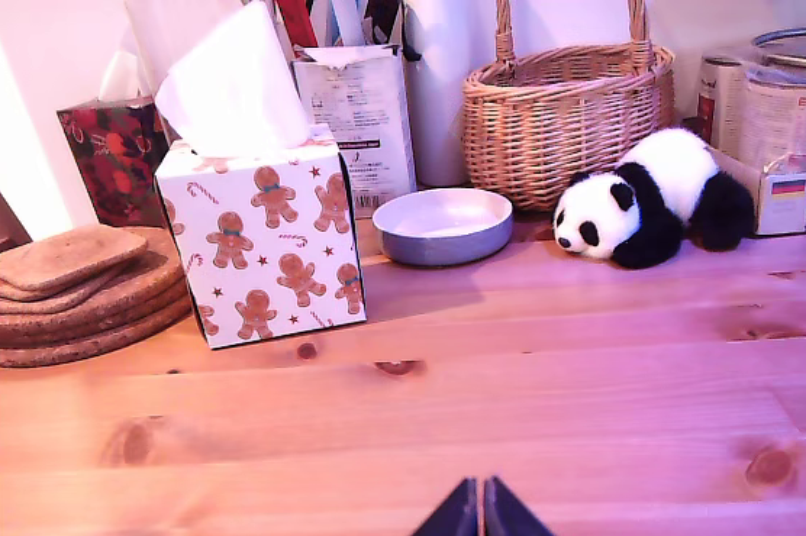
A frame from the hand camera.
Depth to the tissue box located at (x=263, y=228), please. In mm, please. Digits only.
427

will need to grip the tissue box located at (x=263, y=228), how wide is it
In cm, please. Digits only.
11.3

